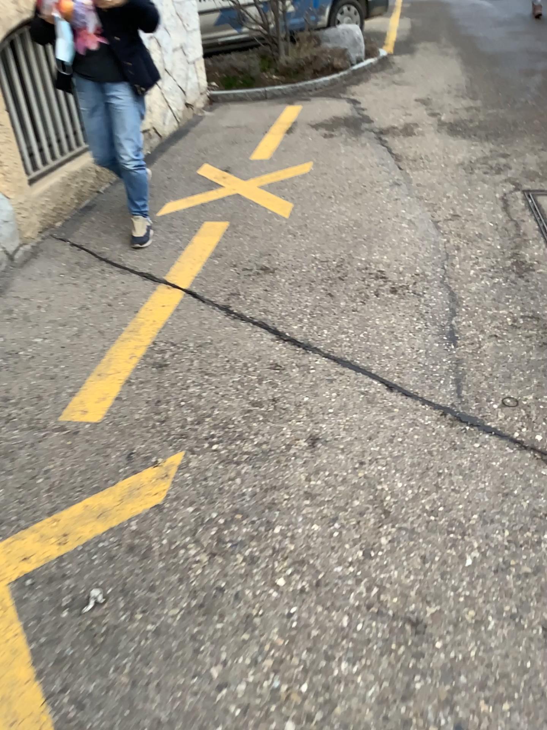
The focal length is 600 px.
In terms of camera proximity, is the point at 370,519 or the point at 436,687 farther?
the point at 370,519

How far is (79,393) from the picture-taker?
2133 millimetres

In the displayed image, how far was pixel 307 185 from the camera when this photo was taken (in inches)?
151

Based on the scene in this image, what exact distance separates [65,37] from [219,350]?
1.75 m

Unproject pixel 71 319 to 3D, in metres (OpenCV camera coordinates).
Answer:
(-0.87, -0.16, 2.60)

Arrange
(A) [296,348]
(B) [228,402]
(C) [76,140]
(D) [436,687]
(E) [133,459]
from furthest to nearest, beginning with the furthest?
(C) [76,140], (A) [296,348], (B) [228,402], (E) [133,459], (D) [436,687]

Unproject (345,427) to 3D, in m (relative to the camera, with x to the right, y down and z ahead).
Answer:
(0.23, 0.22, 1.90)

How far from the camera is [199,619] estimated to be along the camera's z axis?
1.38 m

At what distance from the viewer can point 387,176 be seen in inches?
154

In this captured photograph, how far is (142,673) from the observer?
4.21 feet

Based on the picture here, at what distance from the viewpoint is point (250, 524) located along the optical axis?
1.60 meters

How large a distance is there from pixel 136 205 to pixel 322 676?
8.43ft

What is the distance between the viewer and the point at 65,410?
2.06 meters

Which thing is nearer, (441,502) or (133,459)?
(441,502)

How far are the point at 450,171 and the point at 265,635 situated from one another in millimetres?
3389

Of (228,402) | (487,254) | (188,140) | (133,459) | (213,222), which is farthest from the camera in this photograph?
(188,140)

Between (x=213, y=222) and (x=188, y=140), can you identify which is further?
(x=188, y=140)

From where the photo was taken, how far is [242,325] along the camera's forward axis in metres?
2.46

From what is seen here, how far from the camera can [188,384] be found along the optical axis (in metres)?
2.14

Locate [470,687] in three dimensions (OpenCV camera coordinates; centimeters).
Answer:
(40, 67, 121)

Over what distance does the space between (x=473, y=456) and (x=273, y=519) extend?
0.62 meters

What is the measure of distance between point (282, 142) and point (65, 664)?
4.14 metres

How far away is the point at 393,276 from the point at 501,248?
1.96 feet
